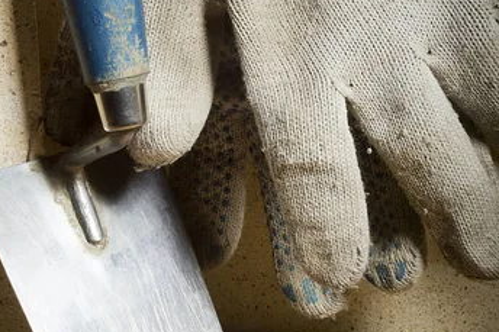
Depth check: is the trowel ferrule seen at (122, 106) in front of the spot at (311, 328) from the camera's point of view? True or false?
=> true
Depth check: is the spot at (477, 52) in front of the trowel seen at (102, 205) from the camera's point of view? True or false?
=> true
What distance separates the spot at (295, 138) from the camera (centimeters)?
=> About 56.7 centimeters from the camera.
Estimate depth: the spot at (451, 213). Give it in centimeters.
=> 56.6 centimeters from the camera.
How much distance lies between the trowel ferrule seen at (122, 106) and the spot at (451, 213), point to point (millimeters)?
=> Somewhere around 126 millimeters.
